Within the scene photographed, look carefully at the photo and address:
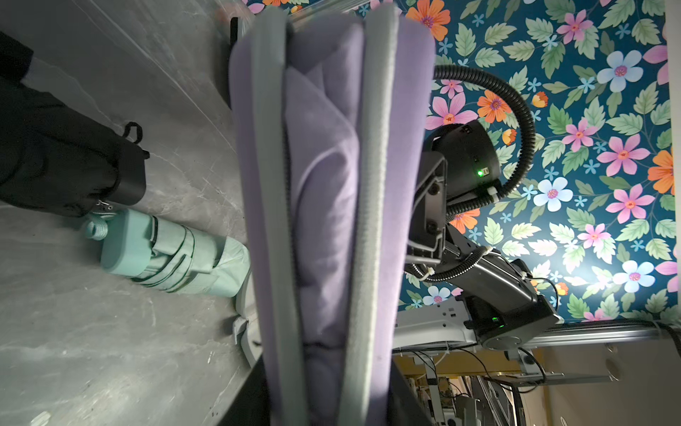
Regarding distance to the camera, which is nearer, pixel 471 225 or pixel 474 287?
pixel 474 287

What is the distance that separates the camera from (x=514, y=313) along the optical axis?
36.0 centimetres

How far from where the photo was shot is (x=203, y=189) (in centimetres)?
33.6

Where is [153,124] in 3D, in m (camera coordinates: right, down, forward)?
(-0.206, -0.099, 0.278)

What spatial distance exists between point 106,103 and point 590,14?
0.989 m

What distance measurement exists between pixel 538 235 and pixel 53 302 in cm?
96.7

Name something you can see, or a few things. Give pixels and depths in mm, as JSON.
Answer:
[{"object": "black umbrella", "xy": [67, 162], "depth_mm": 156}, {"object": "lavender umbrella", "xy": [324, 166], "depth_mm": 56}]

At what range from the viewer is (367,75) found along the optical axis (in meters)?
0.056

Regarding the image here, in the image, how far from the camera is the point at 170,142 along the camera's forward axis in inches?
11.64

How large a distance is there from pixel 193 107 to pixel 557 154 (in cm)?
87.4

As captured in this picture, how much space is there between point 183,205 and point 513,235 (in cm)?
84.4

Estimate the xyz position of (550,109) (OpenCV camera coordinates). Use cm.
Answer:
(59.0, -26.3, 63.2)

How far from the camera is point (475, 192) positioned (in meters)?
0.225

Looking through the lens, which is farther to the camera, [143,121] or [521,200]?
[521,200]

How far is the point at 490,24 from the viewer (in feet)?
2.057

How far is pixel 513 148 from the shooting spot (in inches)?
26.19

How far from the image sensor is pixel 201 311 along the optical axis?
0.293 metres

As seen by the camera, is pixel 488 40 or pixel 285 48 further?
pixel 488 40
